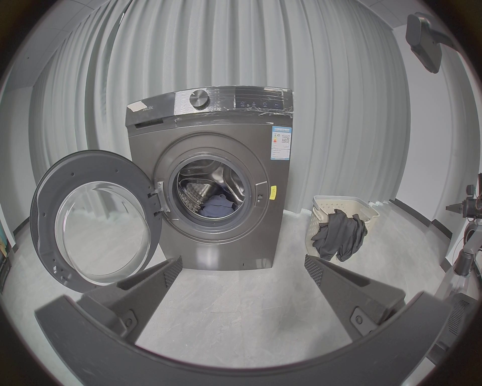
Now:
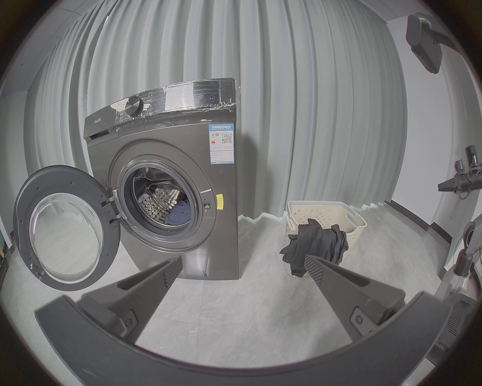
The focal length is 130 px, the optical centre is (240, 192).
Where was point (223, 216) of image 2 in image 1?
[272, 206]
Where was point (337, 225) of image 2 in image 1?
[357, 215]
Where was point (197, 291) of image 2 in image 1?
[234, 281]
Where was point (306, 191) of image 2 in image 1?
[322, 189]
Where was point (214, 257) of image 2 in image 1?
[256, 246]
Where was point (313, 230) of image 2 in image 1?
[341, 217]
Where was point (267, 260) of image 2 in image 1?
[293, 251]
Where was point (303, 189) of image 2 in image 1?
[319, 187]
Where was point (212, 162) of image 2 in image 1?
[272, 158]
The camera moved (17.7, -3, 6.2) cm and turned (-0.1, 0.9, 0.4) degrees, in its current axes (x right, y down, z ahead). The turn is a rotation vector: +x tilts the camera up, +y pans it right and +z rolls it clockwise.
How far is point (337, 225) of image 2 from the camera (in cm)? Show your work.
Match in image 1: (357, 215)
Lens distortion: too large to triangulate
Depth by eye ≈ 47.3 cm
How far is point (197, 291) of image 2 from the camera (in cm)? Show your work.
Match in image 1: (234, 281)
Lens distortion: too large to triangulate
Depth by eye ≈ 55.0 cm
